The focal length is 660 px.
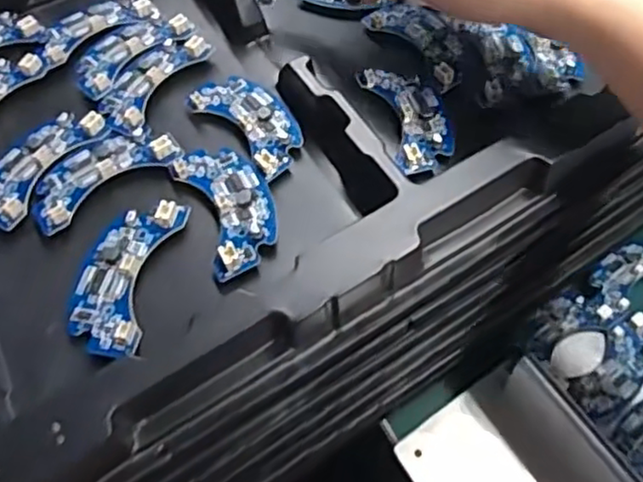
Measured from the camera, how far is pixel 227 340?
0.235 meters

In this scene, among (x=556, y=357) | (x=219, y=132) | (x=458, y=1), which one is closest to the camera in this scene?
(x=458, y=1)

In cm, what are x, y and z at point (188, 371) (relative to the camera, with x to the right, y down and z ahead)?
(-4.4, 4.1, 23.4)

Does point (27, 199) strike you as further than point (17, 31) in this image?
No

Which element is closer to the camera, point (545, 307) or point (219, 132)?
point (219, 132)

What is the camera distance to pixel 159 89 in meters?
0.315

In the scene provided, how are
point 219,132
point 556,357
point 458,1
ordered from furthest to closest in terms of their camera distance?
point 556,357
point 219,132
point 458,1

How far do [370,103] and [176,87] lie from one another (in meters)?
0.096

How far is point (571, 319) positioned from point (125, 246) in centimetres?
25.8

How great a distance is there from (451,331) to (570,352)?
0.089 metres

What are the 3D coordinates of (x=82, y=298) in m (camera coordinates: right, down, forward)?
(-0.091, 0.020, 0.264)

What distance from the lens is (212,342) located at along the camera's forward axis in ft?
0.771

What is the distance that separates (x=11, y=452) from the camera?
0.220 m

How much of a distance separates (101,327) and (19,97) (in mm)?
136

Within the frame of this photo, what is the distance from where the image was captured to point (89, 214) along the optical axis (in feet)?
0.941

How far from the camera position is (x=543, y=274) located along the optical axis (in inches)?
14.72

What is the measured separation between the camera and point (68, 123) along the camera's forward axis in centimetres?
30.5

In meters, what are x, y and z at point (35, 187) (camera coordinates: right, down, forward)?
(-0.124, -0.025, 0.290)

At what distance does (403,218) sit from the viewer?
0.829 feet

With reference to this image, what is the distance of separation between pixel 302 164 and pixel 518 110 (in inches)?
4.07

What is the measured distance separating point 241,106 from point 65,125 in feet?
0.271

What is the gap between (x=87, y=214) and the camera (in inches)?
11.29

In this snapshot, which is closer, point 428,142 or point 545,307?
point 428,142
